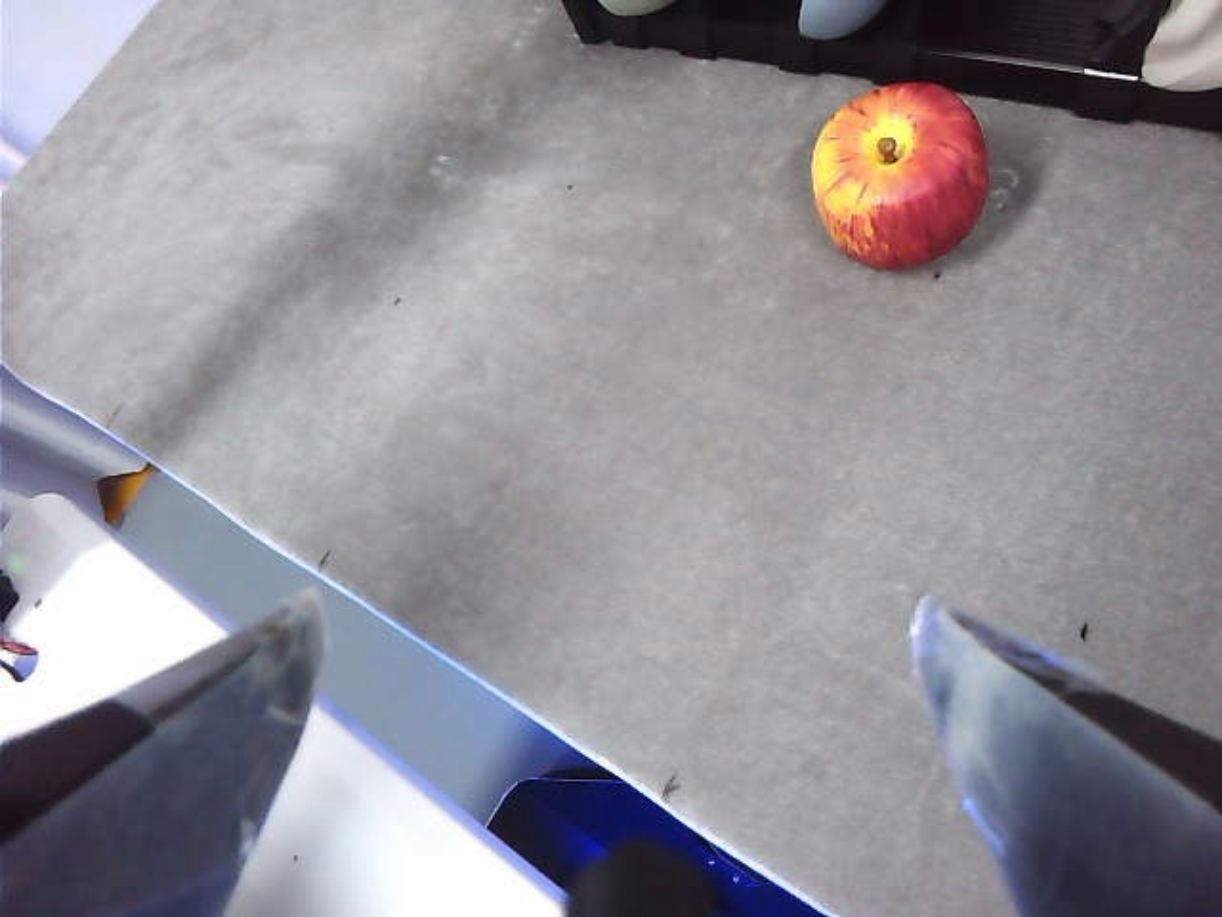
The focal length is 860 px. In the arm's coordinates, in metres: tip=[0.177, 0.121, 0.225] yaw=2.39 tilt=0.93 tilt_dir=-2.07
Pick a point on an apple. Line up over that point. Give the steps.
Apple: at (902, 153)
Spot straight below the gripper: (814, 809)
Error right in the picture ≈ 0.069 m
Error up in the picture ≈ 0.233 m
Picture right, in the arm's axes = (cos(yaw), sin(yaw)) = (cos(2.39), sin(2.39)) = (-0.731, 0.683)
Picture up, in the arm's axes = (-sin(yaw), cos(yaw)) = (-0.683, -0.731)
Move = error right × picture right + error up × picture up = 0.069 × (-0.731, 0.683) + 0.233 × (-0.683, -0.731) = (-0.210, -0.123) m
Goal = tip + move = (0.177, 0.121) + (-0.210, -0.123) = (-0.033, -0.002) m
Distance to move = √((-0.210)² + (-0.123)²) = 0.243 m
Lined up to begin with (within 0.02 m)? 0.243 ≥ 0.02, so no
